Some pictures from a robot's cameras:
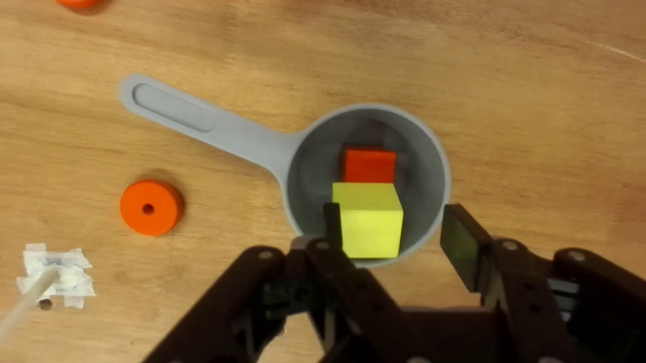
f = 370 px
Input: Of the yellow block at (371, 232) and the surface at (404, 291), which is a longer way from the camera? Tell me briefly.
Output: I'd go with the surface at (404, 291).
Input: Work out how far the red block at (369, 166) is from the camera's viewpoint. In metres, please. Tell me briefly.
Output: About 0.208m.
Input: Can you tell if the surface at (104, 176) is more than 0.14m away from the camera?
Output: yes
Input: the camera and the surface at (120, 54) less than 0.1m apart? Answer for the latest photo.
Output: no
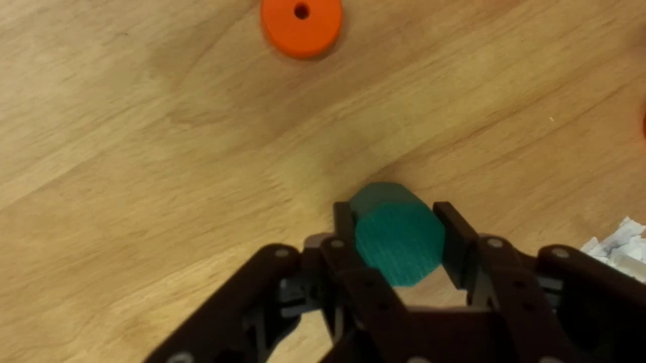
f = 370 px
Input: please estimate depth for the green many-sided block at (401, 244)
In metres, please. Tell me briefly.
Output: 0.150m.
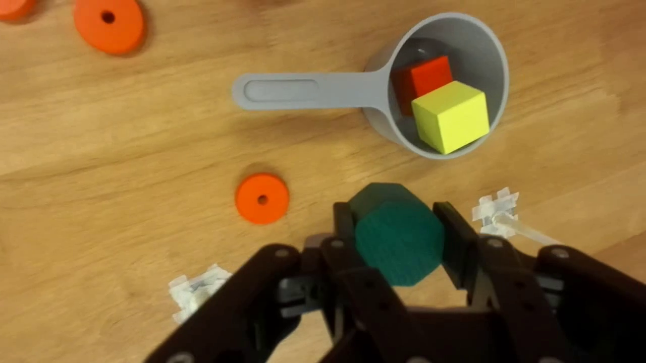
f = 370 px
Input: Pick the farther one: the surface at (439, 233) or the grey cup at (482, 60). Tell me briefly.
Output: I'd go with the grey cup at (482, 60).
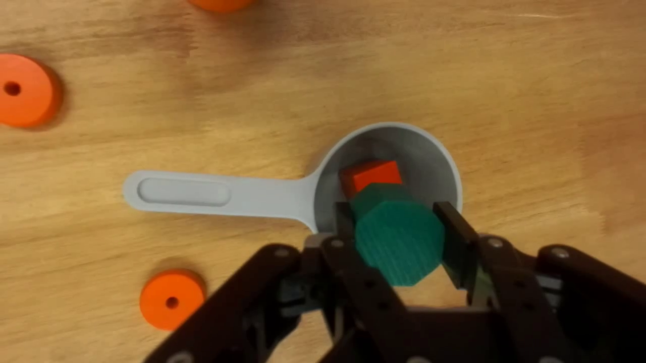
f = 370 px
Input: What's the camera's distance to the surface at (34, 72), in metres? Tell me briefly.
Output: Approximately 0.190m.
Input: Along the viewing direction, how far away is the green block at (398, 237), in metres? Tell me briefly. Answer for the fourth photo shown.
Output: It's 0.151m away.
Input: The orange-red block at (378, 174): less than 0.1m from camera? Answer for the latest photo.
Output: no
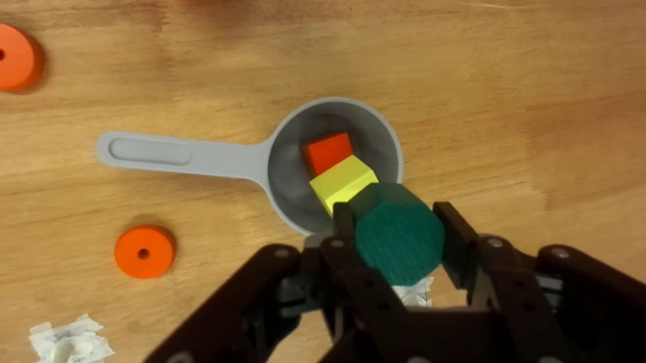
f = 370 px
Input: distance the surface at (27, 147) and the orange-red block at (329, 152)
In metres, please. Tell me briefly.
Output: About 0.186m.
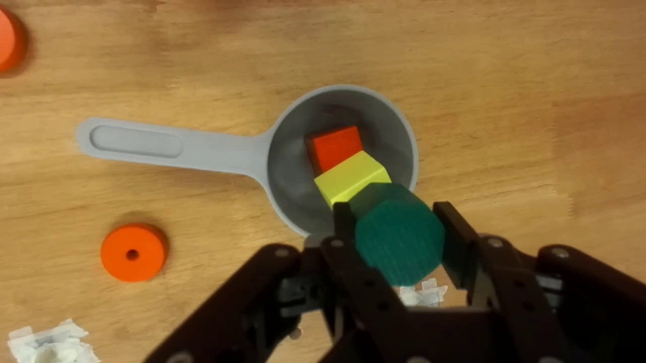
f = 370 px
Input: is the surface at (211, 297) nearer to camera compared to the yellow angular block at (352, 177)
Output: yes
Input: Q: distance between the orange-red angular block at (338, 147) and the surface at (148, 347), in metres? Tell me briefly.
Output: The distance is about 0.184m.
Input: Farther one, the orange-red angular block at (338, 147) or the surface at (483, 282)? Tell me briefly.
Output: The orange-red angular block at (338, 147), I'd say.
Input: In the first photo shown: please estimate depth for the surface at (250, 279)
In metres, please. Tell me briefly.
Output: Estimated at 0.105m.
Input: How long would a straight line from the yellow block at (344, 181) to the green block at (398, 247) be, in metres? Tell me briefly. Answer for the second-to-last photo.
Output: Close to 0.070m.
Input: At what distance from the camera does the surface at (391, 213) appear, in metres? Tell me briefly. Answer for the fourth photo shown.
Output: Maybe 0.152m.
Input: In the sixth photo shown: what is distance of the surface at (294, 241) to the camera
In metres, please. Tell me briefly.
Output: Close to 0.259m.
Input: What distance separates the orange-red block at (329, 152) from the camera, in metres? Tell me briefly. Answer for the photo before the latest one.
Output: 0.241m or so.
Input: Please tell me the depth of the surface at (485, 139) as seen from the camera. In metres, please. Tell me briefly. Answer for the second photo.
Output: Somewhere near 0.195m.
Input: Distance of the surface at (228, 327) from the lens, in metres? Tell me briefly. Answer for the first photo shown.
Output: It's 0.087m away.
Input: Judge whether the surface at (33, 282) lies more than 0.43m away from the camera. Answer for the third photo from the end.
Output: no
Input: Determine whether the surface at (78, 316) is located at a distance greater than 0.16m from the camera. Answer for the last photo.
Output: yes
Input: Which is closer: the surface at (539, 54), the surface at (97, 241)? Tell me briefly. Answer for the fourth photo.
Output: The surface at (97, 241) is nearer.
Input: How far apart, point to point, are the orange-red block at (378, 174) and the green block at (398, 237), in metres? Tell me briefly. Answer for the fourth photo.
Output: They're about 0.069m apart.
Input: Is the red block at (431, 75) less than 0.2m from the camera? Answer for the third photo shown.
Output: no
